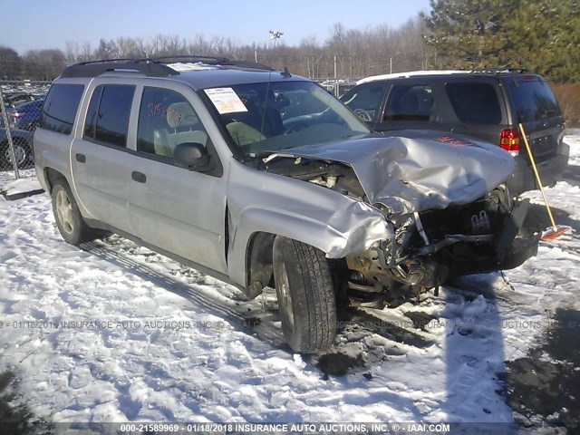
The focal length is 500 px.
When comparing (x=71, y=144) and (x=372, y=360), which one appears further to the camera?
(x=71, y=144)

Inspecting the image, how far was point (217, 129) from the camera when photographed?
12.5 ft

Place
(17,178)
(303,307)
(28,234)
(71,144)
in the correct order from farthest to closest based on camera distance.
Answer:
1. (17,178)
2. (28,234)
3. (71,144)
4. (303,307)

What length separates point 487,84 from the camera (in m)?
6.34

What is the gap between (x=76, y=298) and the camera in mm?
4578

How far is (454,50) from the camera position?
20219 mm

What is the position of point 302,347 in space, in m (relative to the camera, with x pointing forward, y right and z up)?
(3.48, 0.08, -0.90)

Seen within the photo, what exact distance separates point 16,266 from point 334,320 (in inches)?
151

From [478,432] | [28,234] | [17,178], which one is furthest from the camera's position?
[17,178]

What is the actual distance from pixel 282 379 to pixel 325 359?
1.25ft

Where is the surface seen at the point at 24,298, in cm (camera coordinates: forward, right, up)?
(463, -244, -75)

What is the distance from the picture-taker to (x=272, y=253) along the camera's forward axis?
3.65 meters

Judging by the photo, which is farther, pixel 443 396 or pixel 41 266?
pixel 41 266

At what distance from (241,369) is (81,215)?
3221mm

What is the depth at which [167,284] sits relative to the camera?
4805 mm

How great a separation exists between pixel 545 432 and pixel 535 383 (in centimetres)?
46

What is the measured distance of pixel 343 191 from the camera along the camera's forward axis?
3.22 meters

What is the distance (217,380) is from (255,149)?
1686 millimetres

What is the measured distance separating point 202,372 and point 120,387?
531mm

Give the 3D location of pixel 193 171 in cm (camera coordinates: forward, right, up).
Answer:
(392, -75, 36)

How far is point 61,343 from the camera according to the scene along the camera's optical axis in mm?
3844

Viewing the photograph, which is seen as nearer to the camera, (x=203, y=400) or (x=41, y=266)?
(x=203, y=400)

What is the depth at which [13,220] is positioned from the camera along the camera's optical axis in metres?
7.24
